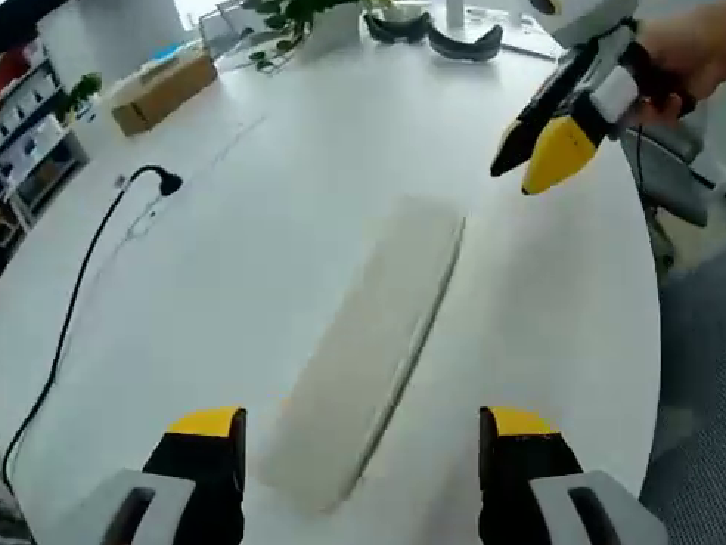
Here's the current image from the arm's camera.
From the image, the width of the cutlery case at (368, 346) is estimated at 7 centimeters.
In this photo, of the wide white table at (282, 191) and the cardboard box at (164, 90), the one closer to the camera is the wide white table.
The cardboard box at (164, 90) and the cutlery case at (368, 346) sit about 83 centimeters from each other.
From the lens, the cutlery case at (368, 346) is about 21 centimeters away.
